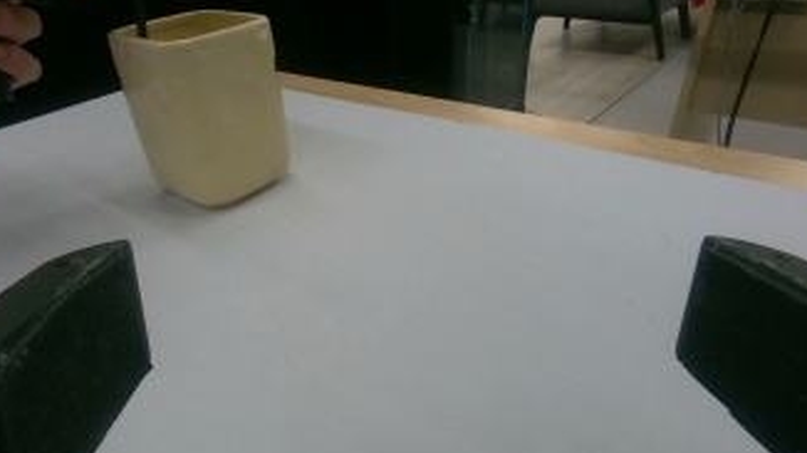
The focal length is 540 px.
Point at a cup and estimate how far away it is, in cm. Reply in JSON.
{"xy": [196, 68], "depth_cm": 31.3}
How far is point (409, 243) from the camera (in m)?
0.32
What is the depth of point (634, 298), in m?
0.27
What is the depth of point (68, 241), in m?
0.35
